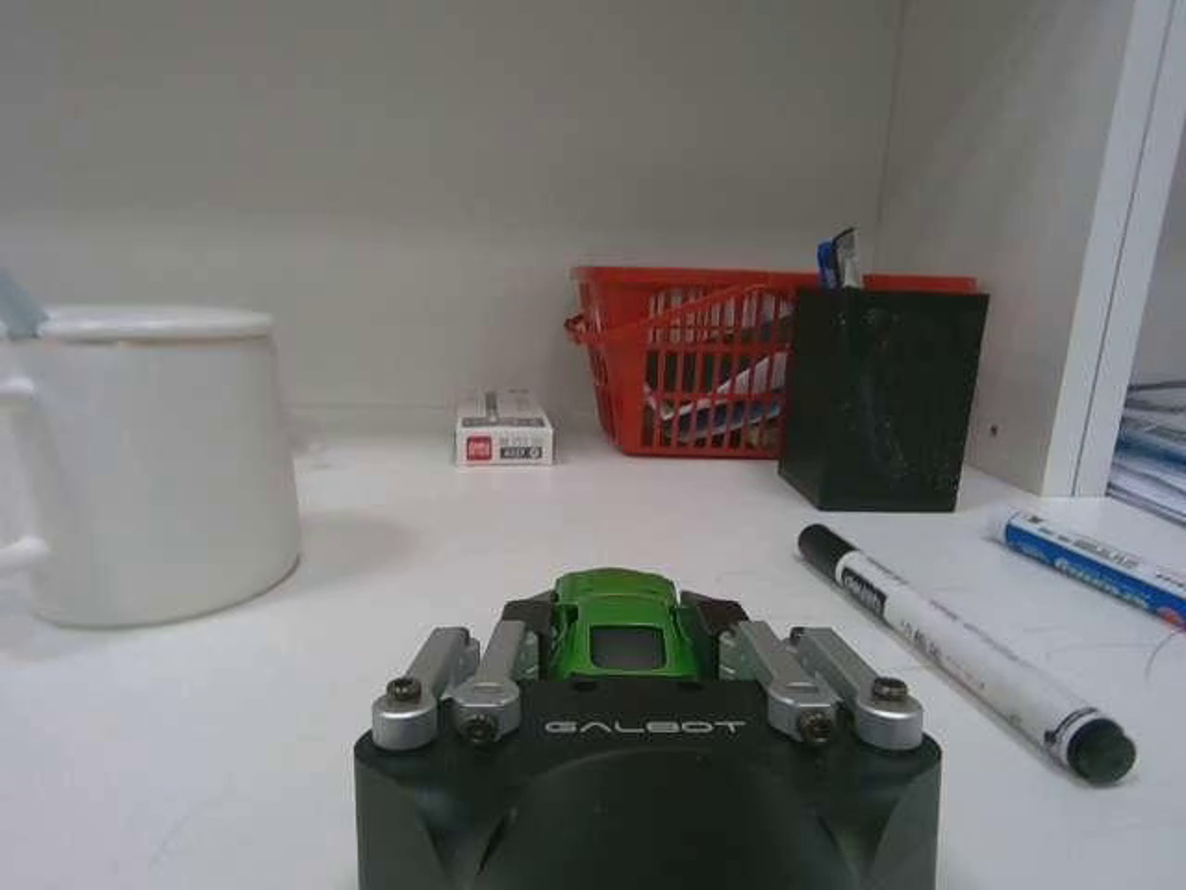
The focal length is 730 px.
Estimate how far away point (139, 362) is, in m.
0.21
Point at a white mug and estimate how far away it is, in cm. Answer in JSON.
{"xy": [152, 457], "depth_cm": 21.2}
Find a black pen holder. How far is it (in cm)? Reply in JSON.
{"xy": [881, 397], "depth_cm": 34.1}
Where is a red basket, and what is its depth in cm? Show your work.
Location: (705, 358)
Opposite edges: (686, 457), (692, 268)
Size in the image = √((692 - 686)² + (457 - 268)²) = 189 px
Real size ≈ 11.3 cm
Distance from the camera = focal length × real size / size in the image = 730 × 11.3 / 189 = 43.6 cm
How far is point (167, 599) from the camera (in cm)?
22.7
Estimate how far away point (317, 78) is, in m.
0.51
